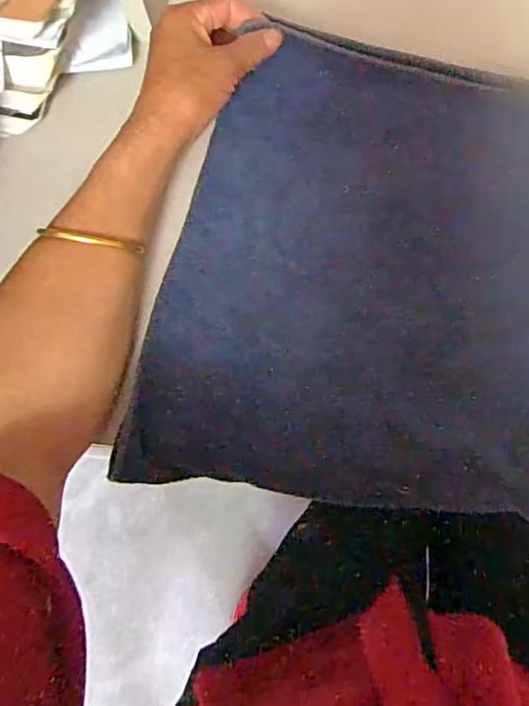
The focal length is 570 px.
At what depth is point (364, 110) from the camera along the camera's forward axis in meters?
0.38

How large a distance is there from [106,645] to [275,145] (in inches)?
38.58

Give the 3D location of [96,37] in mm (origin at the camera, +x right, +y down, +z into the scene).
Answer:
(-129, -244, 411)

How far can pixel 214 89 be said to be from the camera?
343 mm

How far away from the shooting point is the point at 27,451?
31.7 cm

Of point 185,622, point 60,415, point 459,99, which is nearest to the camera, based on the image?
point 60,415

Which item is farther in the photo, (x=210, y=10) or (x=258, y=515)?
(x=258, y=515)

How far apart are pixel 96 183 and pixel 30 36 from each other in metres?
0.12

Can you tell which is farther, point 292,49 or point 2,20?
point 292,49

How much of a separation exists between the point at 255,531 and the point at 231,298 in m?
0.83

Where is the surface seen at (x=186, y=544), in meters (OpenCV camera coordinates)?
(-0.131, 0.327, 1.112)

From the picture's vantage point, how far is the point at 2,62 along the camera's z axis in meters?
0.38

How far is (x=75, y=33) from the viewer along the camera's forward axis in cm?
40.4

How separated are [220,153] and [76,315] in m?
0.15

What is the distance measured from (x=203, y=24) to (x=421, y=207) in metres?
0.19

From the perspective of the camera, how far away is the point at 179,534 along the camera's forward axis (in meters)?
1.12

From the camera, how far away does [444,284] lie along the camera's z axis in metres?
0.37

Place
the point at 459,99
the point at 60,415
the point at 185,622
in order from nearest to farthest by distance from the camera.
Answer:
the point at 60,415 → the point at 459,99 → the point at 185,622

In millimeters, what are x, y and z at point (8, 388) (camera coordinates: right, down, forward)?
(-129, 14, 312)

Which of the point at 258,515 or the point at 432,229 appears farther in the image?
the point at 258,515

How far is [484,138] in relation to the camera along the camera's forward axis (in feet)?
1.21

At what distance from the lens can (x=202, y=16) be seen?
0.34m
